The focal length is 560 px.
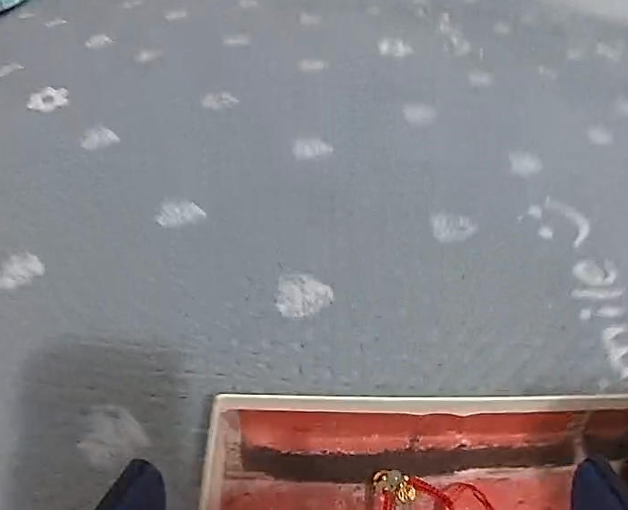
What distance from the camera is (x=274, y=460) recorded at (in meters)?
0.280

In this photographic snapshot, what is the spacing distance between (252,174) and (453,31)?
529 millimetres

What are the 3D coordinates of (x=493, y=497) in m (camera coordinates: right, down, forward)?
(0.095, 0.128, 0.265)

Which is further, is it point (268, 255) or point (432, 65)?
point (432, 65)

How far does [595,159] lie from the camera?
0.561 metres

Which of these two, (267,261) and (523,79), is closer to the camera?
(267,261)

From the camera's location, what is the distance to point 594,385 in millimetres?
325

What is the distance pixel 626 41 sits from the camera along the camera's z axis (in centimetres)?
97.9

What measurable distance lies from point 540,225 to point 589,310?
103mm

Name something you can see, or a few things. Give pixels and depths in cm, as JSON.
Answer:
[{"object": "grey bedspread", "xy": [276, 194], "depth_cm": 46.6}]

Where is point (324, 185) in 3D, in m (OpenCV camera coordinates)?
(0.009, -0.060, 0.479)

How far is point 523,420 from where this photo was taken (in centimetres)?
28.8

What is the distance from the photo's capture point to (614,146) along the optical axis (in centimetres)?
59.1

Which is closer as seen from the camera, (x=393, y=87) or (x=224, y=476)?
(x=224, y=476)

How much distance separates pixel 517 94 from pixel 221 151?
1.301 ft

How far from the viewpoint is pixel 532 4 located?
42.13 inches

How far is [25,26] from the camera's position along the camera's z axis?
0.801 metres

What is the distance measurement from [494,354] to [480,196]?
18.5 cm
